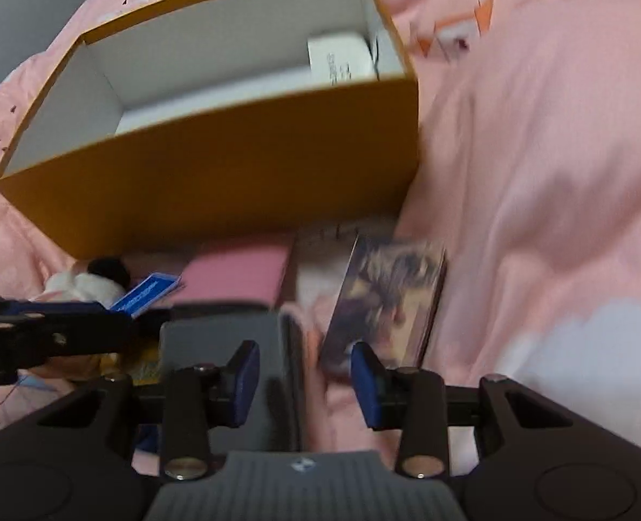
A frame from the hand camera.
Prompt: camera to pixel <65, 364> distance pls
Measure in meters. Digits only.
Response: 0.190

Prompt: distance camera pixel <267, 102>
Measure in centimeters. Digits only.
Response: 18.6

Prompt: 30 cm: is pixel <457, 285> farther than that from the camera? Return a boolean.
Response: False

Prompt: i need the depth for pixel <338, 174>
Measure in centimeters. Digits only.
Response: 23.2

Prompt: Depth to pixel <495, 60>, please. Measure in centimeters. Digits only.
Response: 20.7

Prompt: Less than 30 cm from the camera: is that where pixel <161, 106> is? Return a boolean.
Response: False

